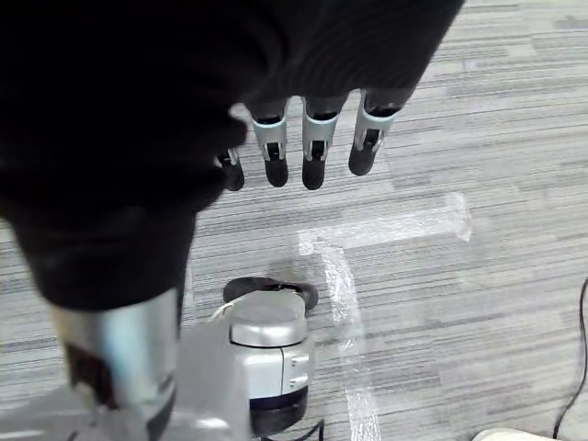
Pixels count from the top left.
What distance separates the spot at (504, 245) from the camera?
0.612m

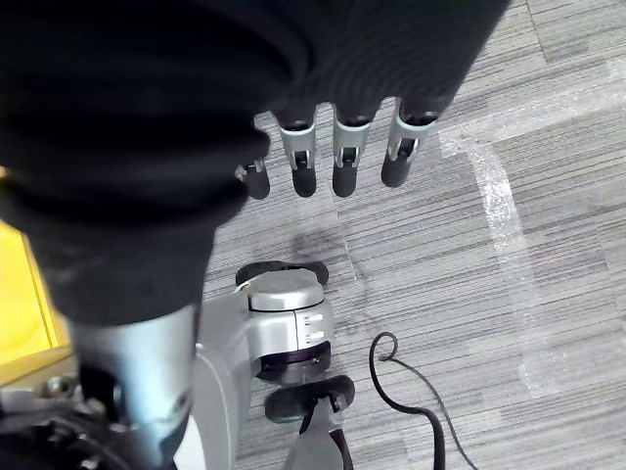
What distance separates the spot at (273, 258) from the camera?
0.629m

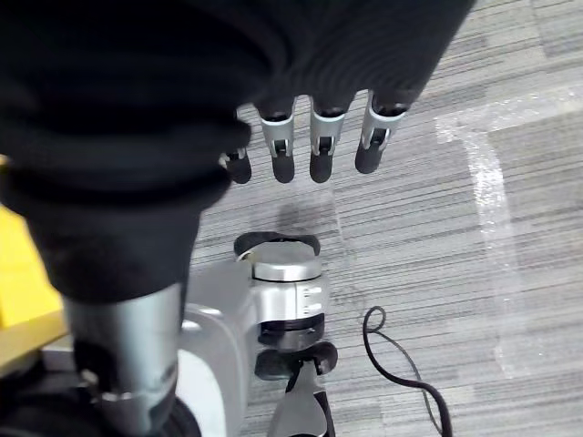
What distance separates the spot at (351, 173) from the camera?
0.602m

